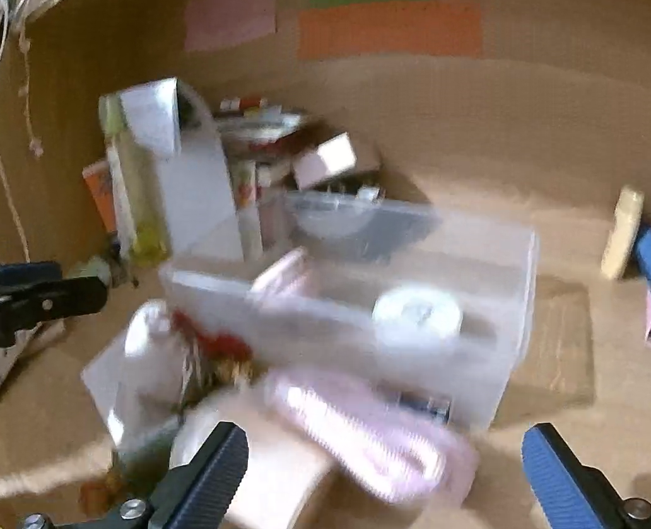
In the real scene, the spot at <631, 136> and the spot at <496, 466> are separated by 14.1 in, point to point.
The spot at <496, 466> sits 7.4 in from the camera.
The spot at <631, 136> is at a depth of 11.8 in.
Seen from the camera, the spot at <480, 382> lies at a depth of 7.7 in.
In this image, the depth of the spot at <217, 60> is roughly 18.3 in.
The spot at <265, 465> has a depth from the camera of 6.1 in.
